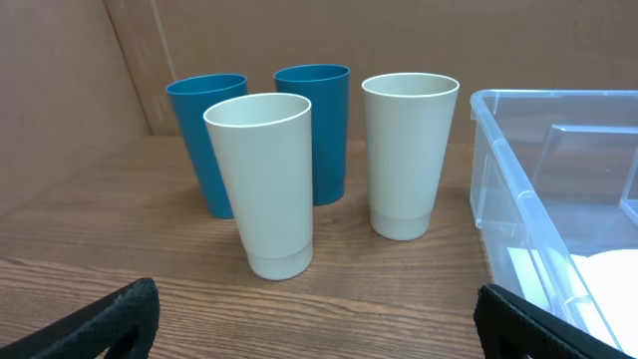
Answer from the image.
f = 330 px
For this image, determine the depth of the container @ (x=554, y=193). Approximately 40.6 centimeters.
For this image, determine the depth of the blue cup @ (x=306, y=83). Approximately 34.5 centimeters.
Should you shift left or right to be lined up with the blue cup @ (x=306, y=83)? Looks like left.
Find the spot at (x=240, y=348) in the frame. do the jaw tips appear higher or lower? In the frame, the jaw tips appear higher than the spot at (x=240, y=348).
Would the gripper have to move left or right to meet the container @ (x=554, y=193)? Right, no doubt.
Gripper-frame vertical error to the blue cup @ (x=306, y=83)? Nudge it 1.4 centimeters up.
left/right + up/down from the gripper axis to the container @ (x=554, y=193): It's 29.7 centimeters right and 12.2 centimeters down.
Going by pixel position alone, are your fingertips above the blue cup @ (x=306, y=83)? No.
